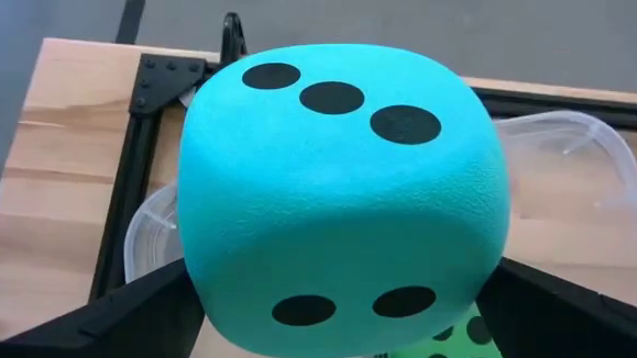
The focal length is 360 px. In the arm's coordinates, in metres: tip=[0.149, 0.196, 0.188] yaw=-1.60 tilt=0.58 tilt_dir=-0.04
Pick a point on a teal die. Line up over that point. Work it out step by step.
Teal die: pixel (340, 198)
Going straight down, the gripper lands at: (342, 262)
Offset right in the picture ≈ -0.004 m
Offset up in the picture ≈ 0.009 m
Picture right, in the arm's axes = (cos(yaw), sin(yaw)) = (cos(-1.60), sin(-1.60)) = (-0.029, -1.000)
Picture up, in the arm's axes = (-sin(yaw), cos(yaw)) = (1.000, -0.029)
Move = offset right × picture right + offset up × picture up = -0.004 × (-0.029, -1.000) + 0.009 × (1.000, -0.029) = (0.009, 0.004) m
Goal = tip + move = (0.149, 0.196) + (0.009, 0.004) = (0.158, 0.200) m
Length of the move = √(0.009² + 0.004²) = 0.010 m
Lined up already (within 0.02 m)? 0.010 < 0.02, so yes
